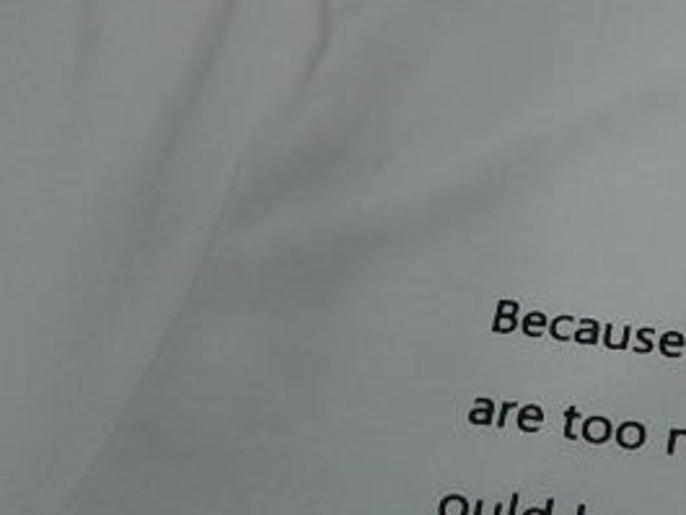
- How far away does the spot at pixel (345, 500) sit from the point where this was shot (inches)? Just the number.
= 10.6
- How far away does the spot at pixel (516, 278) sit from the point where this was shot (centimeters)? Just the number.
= 28.4
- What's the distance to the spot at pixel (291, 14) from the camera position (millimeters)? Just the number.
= 341
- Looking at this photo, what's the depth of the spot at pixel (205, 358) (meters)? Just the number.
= 0.296
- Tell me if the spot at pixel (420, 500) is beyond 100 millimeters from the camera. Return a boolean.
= True
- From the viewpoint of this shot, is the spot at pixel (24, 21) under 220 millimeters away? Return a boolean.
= False
